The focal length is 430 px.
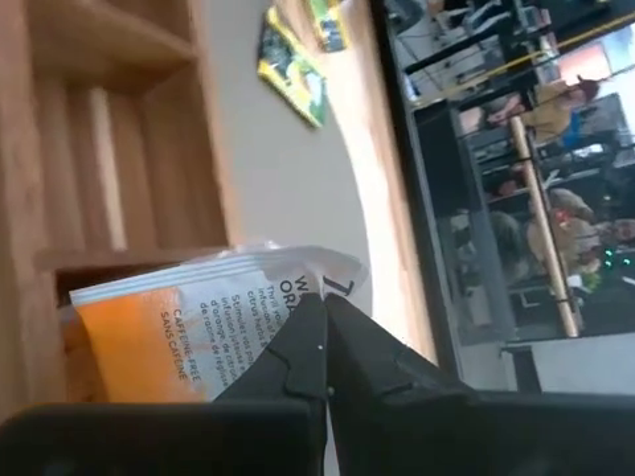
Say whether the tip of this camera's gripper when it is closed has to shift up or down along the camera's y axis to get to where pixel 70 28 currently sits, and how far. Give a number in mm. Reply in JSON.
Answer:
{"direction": "up", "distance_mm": 84}

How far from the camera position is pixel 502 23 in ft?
9.330

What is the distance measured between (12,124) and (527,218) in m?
3.026

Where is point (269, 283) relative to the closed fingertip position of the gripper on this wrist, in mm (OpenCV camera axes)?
(-14, -7, 2)

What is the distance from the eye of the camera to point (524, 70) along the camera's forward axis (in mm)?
2813

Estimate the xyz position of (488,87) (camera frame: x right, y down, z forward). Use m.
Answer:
(1.115, -0.984, 2.917)

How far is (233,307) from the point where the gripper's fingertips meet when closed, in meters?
0.023

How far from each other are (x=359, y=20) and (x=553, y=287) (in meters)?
2.527

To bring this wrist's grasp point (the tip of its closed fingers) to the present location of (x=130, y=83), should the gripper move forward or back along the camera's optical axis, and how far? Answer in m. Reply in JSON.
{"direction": "forward", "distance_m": 0.055}

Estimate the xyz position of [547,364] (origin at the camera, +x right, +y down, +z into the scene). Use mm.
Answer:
(1654, 917, 3241)

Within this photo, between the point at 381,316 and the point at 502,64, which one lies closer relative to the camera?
the point at 381,316

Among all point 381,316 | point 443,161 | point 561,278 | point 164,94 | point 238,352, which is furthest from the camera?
point 561,278

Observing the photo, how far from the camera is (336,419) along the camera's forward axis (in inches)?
3.37

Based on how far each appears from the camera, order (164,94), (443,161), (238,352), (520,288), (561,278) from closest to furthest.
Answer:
(238,352)
(164,94)
(443,161)
(561,278)
(520,288)

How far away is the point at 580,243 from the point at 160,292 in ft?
10.917

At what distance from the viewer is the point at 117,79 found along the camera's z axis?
16.0 centimetres

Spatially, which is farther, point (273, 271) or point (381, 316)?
point (381, 316)

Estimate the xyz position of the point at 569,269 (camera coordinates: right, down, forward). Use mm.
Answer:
(1652, 206, 2965)

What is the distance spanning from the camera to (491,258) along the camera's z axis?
2.818 m

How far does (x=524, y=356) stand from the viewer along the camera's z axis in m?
3.250

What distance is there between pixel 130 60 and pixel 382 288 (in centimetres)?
28.5

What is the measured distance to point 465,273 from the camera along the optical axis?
2929 millimetres

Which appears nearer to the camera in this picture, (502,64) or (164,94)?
(164,94)

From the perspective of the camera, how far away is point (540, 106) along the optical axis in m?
2.957

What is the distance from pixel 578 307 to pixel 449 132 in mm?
1586

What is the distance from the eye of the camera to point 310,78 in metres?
0.344

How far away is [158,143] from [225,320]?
95 mm
